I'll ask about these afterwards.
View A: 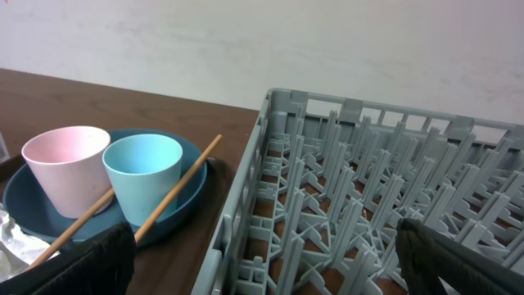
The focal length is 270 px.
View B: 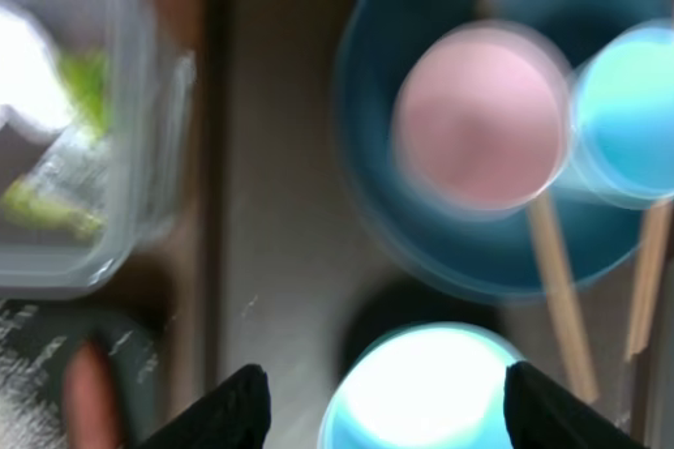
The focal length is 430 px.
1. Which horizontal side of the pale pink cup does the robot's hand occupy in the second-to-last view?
right
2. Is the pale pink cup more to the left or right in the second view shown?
right
